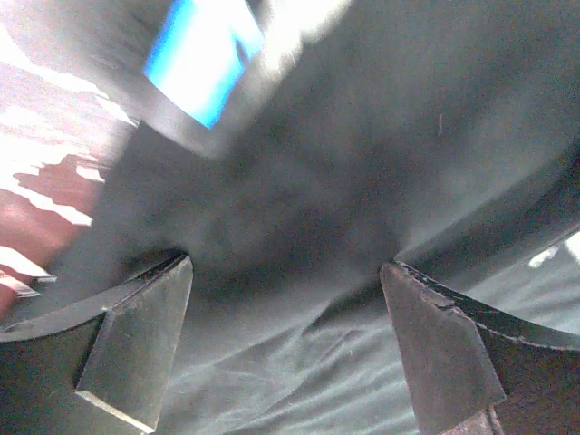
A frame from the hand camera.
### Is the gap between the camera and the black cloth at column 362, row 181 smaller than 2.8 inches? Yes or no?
no

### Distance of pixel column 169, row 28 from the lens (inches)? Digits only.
3.8

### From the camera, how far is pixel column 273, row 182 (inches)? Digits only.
5.2

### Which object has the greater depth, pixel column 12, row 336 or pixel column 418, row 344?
pixel column 418, row 344

